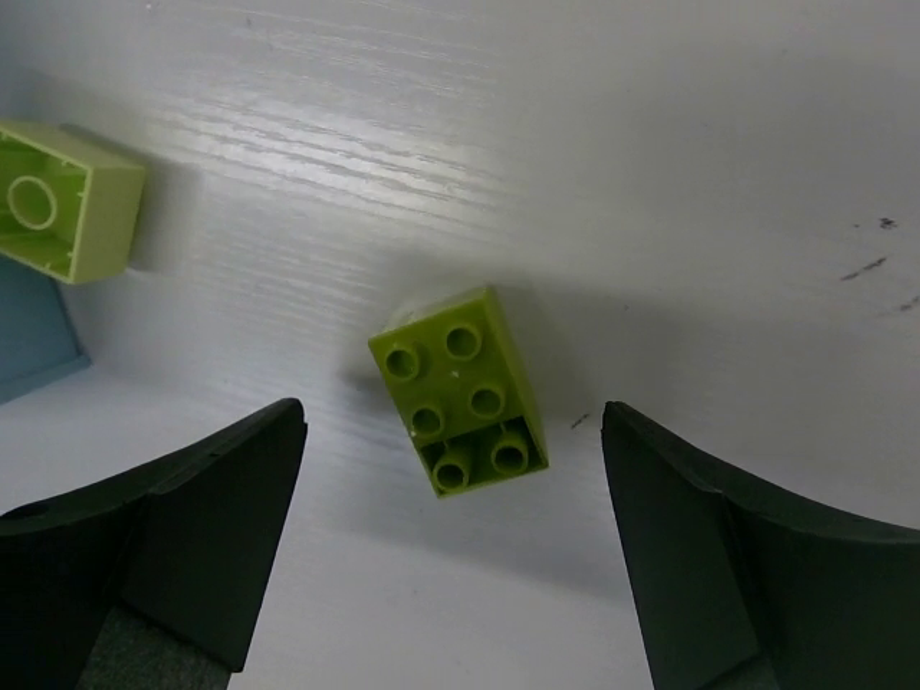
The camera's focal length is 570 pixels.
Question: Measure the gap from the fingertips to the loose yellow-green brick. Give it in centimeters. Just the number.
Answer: 1.2

